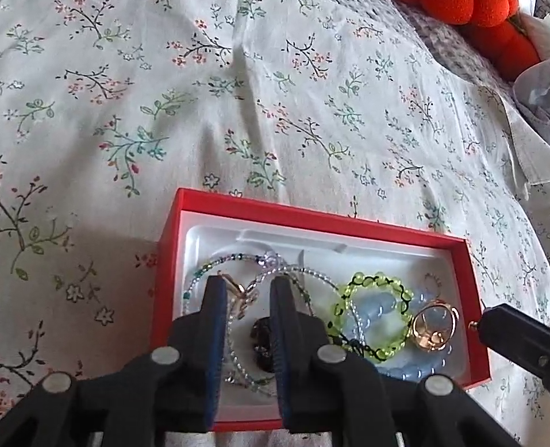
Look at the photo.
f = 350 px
What depth would a depth sensor at the camera report for the point at (228, 353)? Tell me briefly.
About 13.6 cm from the camera.
Say which is nearer to the lens: the point at (41, 396) or the point at (477, 228). Tell me briefly.
The point at (41, 396) is the nearer one.
Which has the larger depth value, the point at (546, 216) or the point at (108, 355)? Tell me briefly.
The point at (546, 216) sits farther back.
Please compute the straight-line distance between the point at (477, 228) and the point at (108, 355). Tell me briefly.
About 34.5 cm.
So how far away from us is the point at (541, 219) in this picture? Tell me briefly.
It's 43.4 cm away.
